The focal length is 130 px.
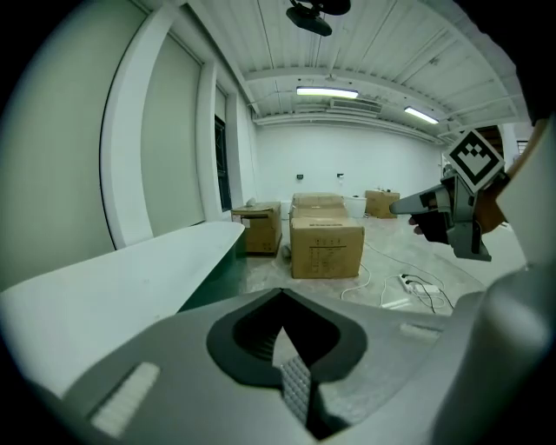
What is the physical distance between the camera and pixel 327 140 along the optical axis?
9.340 ft

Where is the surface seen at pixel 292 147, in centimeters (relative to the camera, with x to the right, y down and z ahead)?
(35.3, -191.8, 298.2)

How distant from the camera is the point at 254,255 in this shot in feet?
4.678

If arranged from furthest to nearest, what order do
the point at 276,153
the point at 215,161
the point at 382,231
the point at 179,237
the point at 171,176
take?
the point at 276,153 → the point at 382,231 → the point at 215,161 → the point at 171,176 → the point at 179,237

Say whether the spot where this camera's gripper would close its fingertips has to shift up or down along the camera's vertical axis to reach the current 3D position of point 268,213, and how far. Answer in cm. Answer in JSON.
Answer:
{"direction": "up", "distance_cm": 15.8}

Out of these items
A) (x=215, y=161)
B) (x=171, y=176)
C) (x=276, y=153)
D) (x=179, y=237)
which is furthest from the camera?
(x=276, y=153)

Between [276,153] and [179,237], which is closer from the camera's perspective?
[179,237]

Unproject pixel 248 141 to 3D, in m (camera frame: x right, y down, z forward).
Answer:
(-0.591, -1.686, 2.369)

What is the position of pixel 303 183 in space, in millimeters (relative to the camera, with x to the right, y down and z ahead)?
(644, -1027, 3206)

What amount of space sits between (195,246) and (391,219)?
12.017 ft

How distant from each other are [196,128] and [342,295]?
6.876ft

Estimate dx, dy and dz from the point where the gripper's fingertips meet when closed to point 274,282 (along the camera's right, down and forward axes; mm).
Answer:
(-41, 419, 913)

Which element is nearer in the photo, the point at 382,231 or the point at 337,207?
the point at 337,207

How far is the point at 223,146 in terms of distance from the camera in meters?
1.890

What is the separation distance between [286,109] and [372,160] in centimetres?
256.4

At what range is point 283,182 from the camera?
3.230m

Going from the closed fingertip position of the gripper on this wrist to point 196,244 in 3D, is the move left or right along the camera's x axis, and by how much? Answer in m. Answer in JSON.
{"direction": "left", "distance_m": 0.573}

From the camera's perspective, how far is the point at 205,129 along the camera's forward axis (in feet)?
3.738

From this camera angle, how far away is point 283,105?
8.128 ft

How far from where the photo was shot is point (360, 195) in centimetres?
312.7

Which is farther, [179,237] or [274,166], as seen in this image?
[274,166]

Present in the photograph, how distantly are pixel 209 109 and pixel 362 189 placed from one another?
361.4 cm

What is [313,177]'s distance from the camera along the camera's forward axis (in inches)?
123.91

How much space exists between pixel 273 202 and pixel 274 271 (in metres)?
0.917

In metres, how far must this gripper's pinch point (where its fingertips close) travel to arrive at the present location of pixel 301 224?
0.886

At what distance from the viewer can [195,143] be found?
115.7 cm

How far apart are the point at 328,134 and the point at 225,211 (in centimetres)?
305.7
